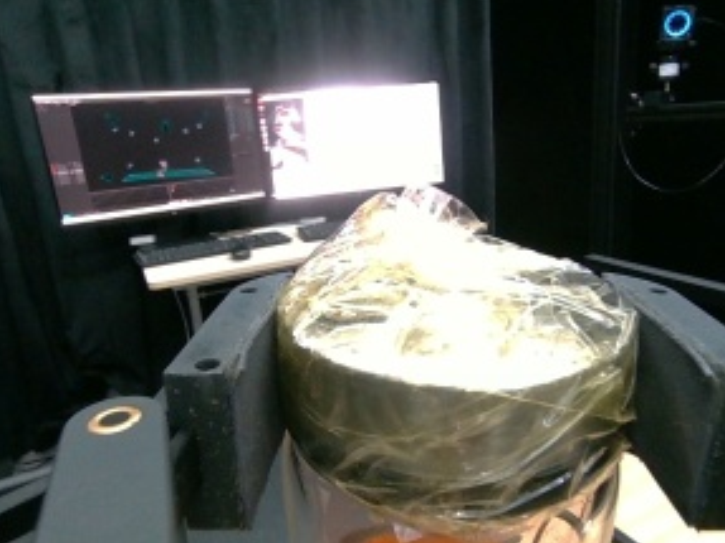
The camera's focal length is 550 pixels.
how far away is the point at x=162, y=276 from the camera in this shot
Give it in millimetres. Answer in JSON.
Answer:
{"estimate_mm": 1670}
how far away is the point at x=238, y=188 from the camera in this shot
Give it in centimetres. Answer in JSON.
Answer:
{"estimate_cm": 215.3}
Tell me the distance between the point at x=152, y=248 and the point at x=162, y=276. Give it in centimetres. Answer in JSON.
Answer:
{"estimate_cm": 44.1}
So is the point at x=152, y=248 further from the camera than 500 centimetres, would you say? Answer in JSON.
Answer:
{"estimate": false}
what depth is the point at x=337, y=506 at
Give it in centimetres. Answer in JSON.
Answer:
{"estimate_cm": 7.9}
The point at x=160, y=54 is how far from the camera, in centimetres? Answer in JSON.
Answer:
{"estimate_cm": 216.7}
